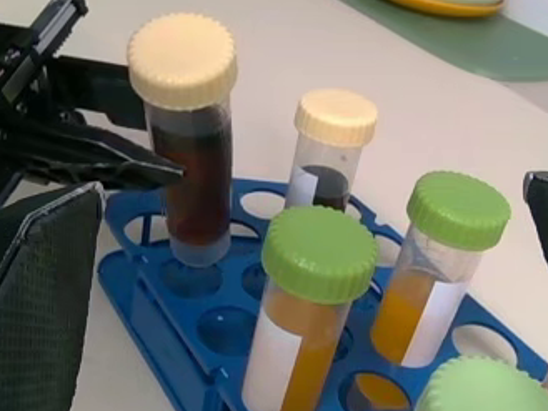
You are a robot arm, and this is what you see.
point <443, 85> z-depth (metres): 0.619
point <357, 103> depth (metres): 0.273
measured depth of point <332, 112> (metres): 0.263
